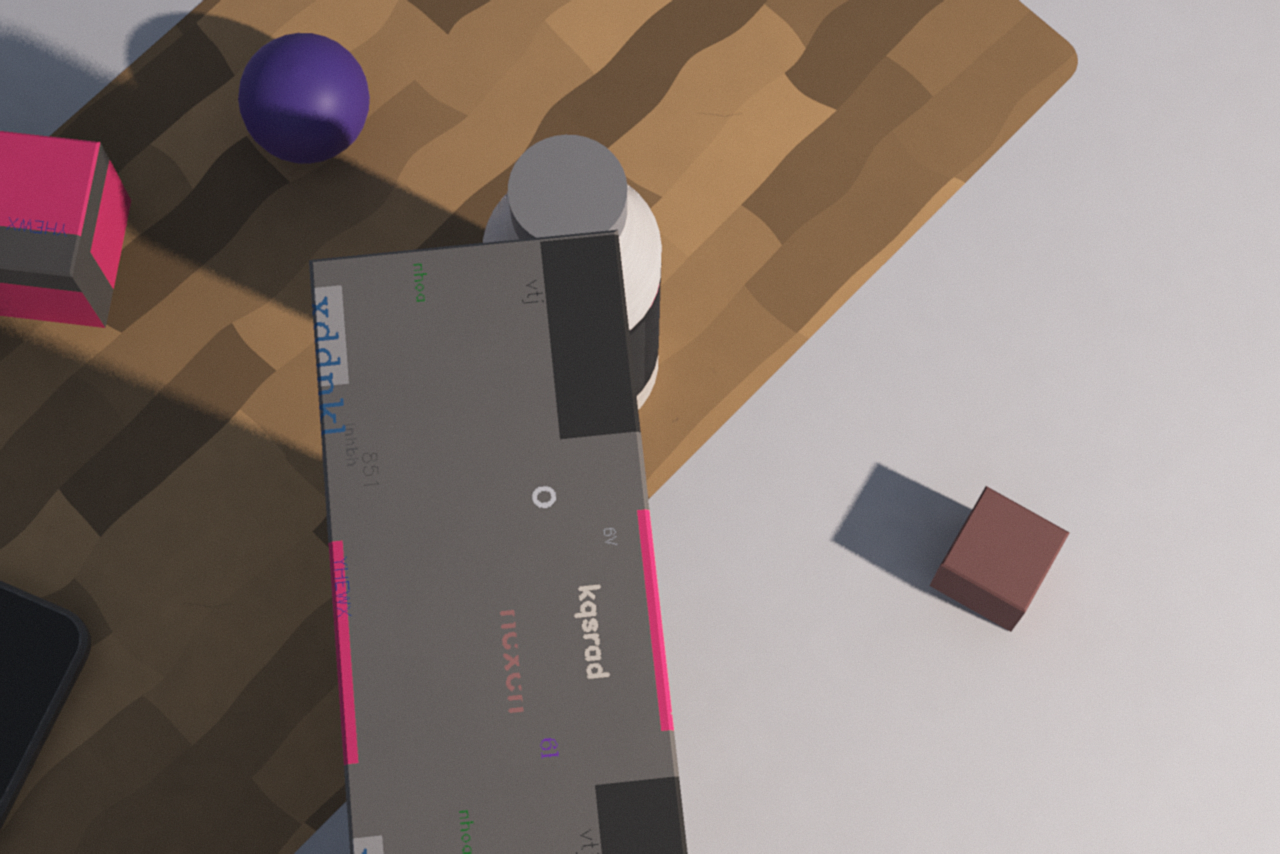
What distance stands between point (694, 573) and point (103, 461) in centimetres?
18.1

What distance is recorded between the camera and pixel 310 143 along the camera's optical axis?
2.298ft

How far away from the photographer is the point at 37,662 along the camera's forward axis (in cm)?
67.3

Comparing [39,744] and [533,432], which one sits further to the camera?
[39,744]

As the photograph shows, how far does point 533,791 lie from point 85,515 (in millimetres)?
342

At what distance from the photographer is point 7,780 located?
0.663 m

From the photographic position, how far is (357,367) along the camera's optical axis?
410mm

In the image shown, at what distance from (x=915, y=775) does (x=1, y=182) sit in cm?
31.6

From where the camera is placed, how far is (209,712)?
677mm

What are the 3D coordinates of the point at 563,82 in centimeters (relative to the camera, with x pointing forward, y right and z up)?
(73.6, -2.4, 10.9)

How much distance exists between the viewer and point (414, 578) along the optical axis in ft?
1.308

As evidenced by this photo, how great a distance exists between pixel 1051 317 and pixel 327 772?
258mm

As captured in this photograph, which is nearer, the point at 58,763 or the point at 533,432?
the point at 533,432

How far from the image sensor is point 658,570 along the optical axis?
2.263 ft

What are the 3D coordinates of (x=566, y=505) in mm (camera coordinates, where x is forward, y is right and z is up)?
(402, -13, -14)

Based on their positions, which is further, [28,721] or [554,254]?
[28,721]

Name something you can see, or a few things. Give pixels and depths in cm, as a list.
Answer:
- ball (303, 98): 69.3 cm

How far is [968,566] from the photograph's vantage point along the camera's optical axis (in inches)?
26.07
